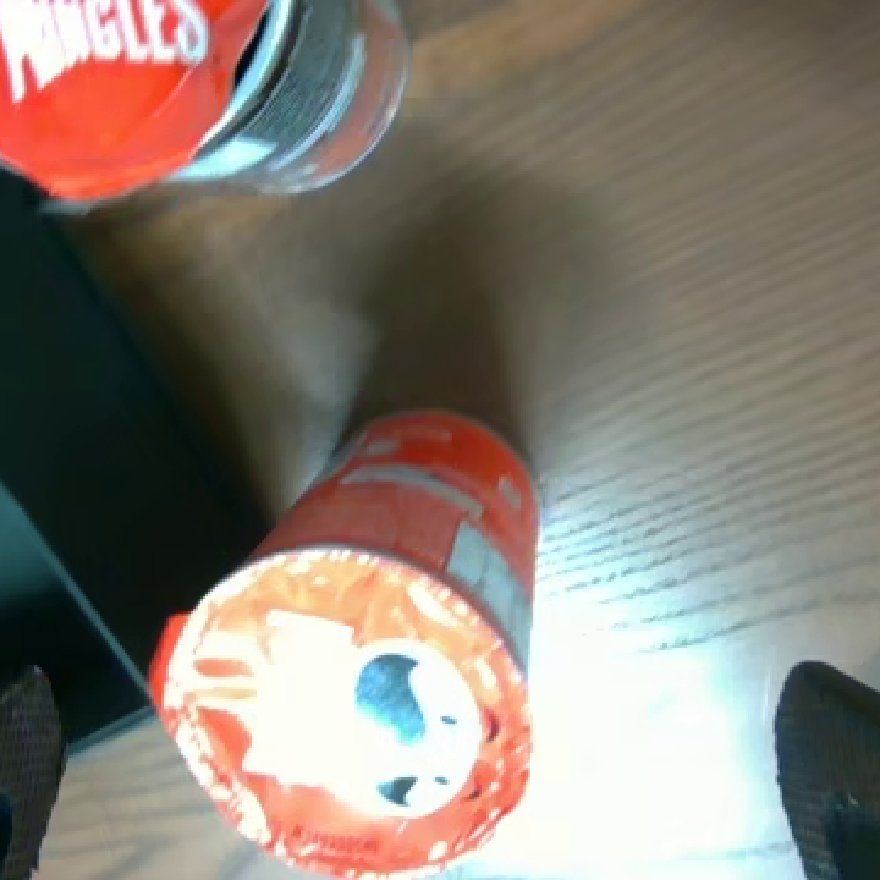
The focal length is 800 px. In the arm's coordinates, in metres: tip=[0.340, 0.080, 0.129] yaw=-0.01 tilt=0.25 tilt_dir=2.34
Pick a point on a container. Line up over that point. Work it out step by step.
Container: at (341, 671)
Spot straight below the gripper: (459, 548)
Gap right in the picture ≈ -0.020 m
Gap up in the picture ≈ -0.021 m
Picture right, in the arm's axes = (cos(yaw), sin(yaw)) = (cos(-0.01), sin(-0.01)) = (1.000, -0.010)
Picture up, in the arm's axes = (-sin(yaw), cos(yaw)) = (0.010, 1.000)
Move = gap right × picture right + gap up × picture up = -0.020 × (1.000, -0.010) + (-0.021) × (0.010, 1.000) = (-0.020, -0.021) m
Goal = tip + move = (0.340, 0.080) + (-0.020, -0.021) = (0.320, 0.059) m
Length of the move = √((-0.020)² + (-0.021)²) = 0.029 m
Lined up before moving (within 0.02 m)? 0.029 ≥ 0.02, so no
